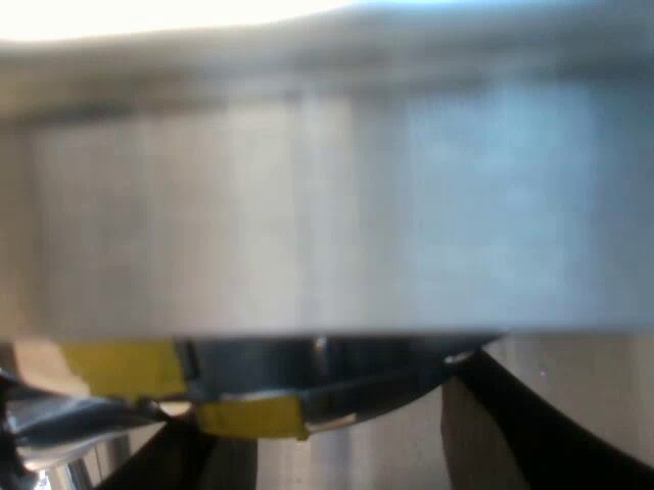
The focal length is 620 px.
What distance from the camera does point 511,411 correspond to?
9.5 cm

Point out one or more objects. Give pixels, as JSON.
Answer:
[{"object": "machine", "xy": [327, 214]}]
